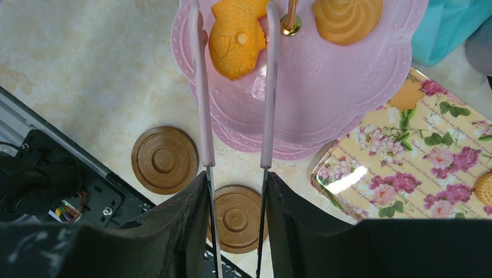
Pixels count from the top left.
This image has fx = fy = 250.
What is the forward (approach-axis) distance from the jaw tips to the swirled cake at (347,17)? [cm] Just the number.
7.4

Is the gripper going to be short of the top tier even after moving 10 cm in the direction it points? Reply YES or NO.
NO

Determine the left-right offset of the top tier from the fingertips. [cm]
right 5.7

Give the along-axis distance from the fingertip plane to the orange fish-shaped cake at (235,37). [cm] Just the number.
6.7

